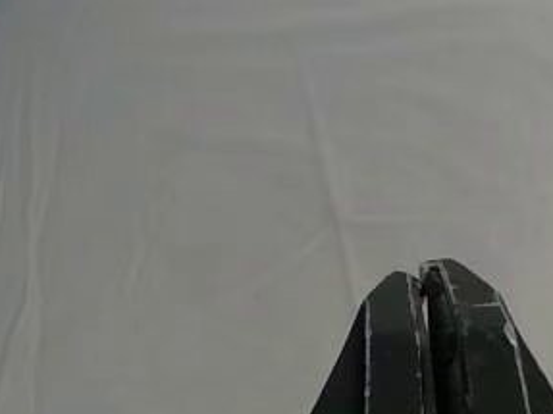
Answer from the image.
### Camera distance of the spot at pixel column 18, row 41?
84.6 centimeters.

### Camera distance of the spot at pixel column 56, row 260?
60.4 centimeters.

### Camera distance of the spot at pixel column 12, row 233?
64.2 centimeters.

